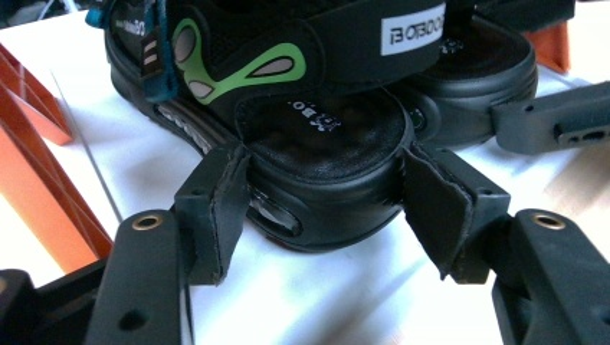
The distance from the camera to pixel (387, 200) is 0.095 meters.
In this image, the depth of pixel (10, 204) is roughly 0.064 meters.
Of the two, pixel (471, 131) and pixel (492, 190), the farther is pixel (471, 131).
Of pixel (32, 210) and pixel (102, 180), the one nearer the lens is pixel (32, 210).
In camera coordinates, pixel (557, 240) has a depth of 0.060 meters.
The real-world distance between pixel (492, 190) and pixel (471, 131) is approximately 0.069 meters.
